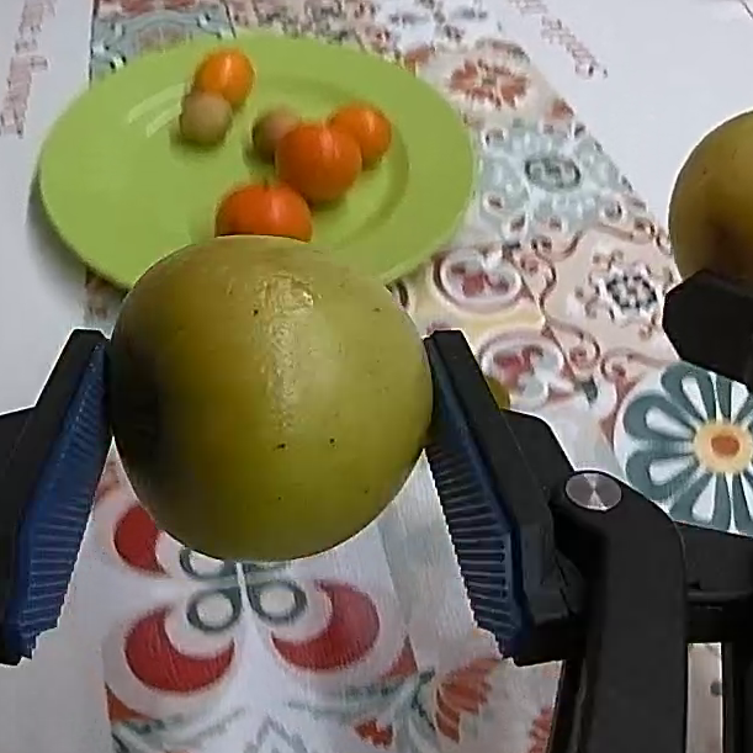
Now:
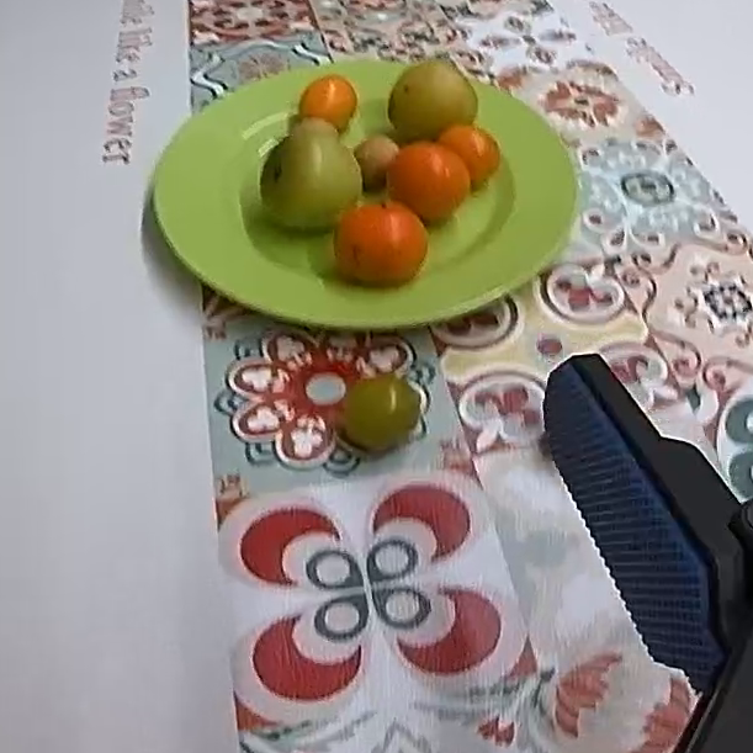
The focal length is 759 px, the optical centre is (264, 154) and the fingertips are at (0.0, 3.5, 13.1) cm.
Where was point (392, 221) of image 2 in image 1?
[274, 201]
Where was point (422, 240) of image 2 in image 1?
[305, 221]
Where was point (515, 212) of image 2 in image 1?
[408, 194]
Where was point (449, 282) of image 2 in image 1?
[335, 265]
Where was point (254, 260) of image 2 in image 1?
[135, 240]
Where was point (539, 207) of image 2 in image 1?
[433, 189]
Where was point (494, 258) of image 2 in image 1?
[384, 240]
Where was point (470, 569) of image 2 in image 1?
[348, 564]
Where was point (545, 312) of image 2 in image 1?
[437, 298]
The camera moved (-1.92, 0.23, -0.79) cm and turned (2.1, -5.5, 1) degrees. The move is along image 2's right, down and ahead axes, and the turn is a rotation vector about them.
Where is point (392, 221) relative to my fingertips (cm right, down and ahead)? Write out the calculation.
In image 1: (274, 201)
Lens distortion: small
Corrected for the turn = (274, 201) rotated by (-2.1, 5.5, -1) degrees = (348, 229)
Shift in x = 348 - 392 = -44 px
Pixels from centre = 348 - 264 = 84 px
Depth = (focal length × move right - pixels from centre × move ahead) / shift = (759 × (-1.92) - 84 × (-0.79)) / (-44) = (-1457.28 - (-66.36)) / (-44) = -1390.92 / (-44) = 31.6 cm
Right of the camera = (x - centre x) × depth / focal length = (392 - 264) × 31.6 / 759 = 5.3 cm
Down from the camera = (y - centre y) × depth / focal length = (221 - 154) × 31.6 / 759 = 2.8 cm
From the fingertips = (right, down, depth) - fingertips = (5.3, 2.8, 31.6) - (0.0, 3.5, 13.1) = (5.3, -0.7, 18.5) cm
Would the fingertips close on that exact spot? no
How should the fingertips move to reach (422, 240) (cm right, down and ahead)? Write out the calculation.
In image 1: (305, 221)
Lens distortion: small
Corrected for the turn = (305, 221) rotated by (-2.1, 5.5, -1) degrees = (380, 249)
Shift in x = 380 - 422 = -42 px
Pixels from centre = 380 - 264 = 116 px
Depth = (focal length × move right - pixels from centre × move ahead) / shift = (759 × (-1.92) - 116 × (-0.79)) / (-42) = (-1457.28 - (-91.64)) / (-42) = -1365.64 / (-42) = 32.5 cm
Right of the camera ≈ 6.9 cm
Down from the camera ≈ 3.8 cm
From the fingertips = (right, down, depth) - fingertips = (6.9, 3.8, 32.5) - (0.0, 3.5, 13.1) = (6.9, 0.3, 19.4) cm
Would the fingertips close on that exact spot? no
